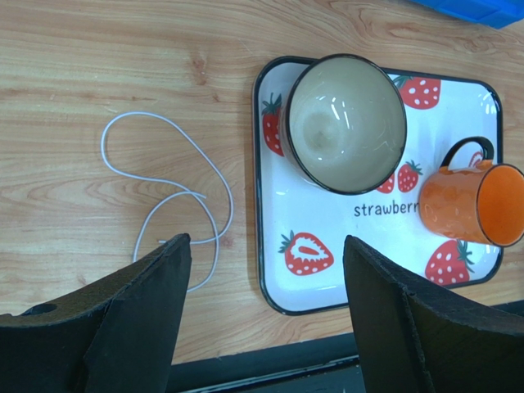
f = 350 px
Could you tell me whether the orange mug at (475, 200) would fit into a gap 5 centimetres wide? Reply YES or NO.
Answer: NO
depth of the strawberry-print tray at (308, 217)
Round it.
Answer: 38 centimetres
